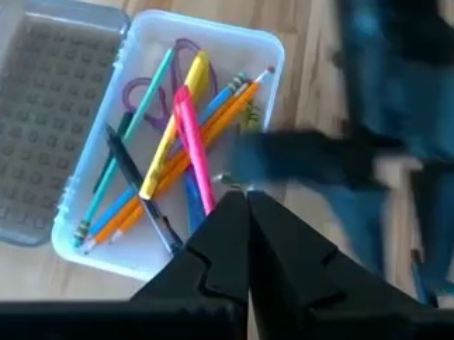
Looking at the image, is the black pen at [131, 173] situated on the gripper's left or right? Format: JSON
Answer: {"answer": "left"}
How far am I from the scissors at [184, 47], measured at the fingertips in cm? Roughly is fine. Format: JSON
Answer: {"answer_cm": 32}
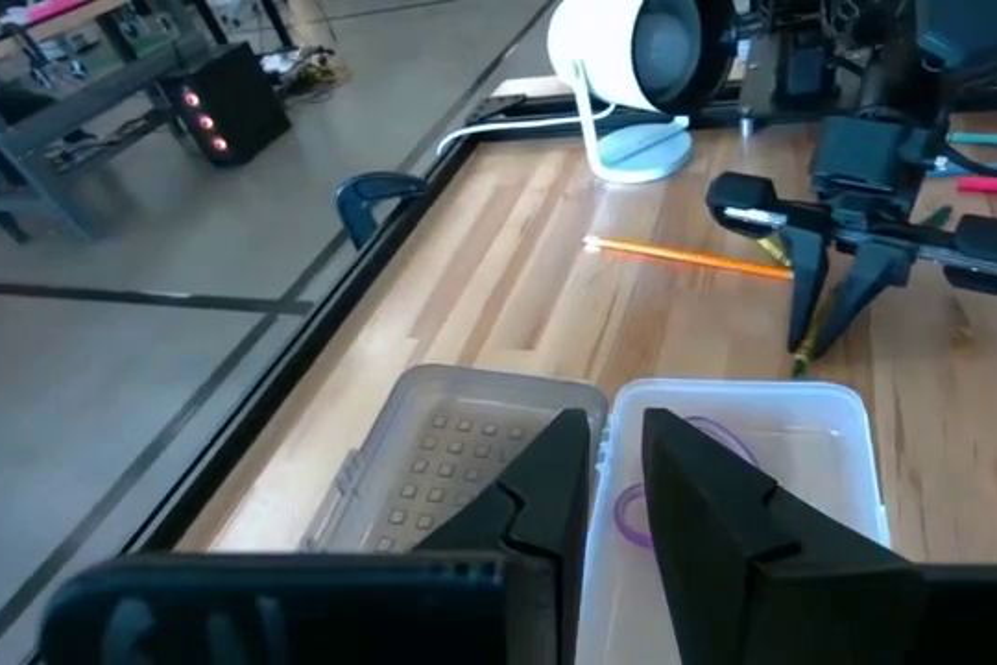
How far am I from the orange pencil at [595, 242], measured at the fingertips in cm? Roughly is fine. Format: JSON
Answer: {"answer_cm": 42}
